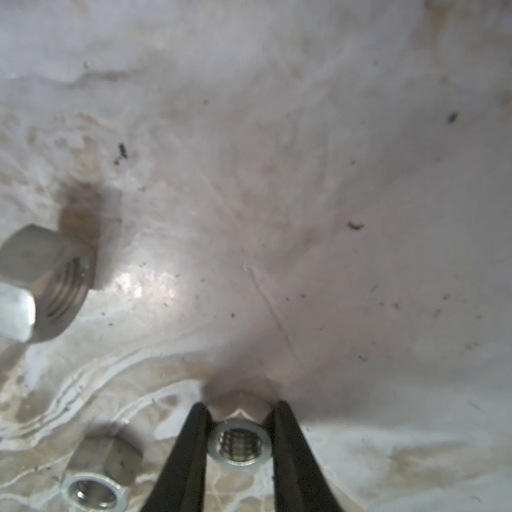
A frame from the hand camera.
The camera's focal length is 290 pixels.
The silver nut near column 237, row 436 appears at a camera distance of 9 cm.
